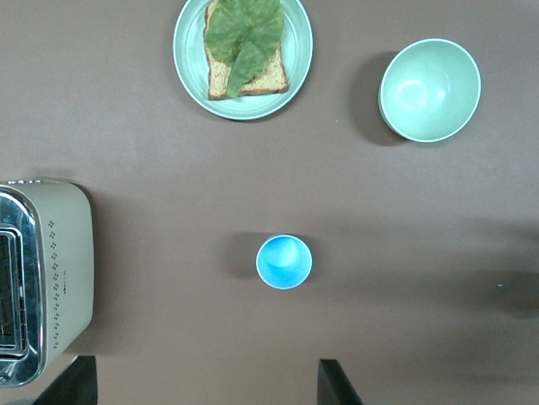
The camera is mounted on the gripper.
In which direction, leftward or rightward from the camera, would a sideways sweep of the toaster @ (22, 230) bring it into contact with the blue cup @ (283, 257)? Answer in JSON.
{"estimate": "rightward"}
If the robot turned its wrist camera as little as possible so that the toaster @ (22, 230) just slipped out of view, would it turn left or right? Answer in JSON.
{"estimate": "right"}
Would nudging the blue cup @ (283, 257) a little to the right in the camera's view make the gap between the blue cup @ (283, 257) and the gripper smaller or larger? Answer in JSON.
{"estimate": "larger"}
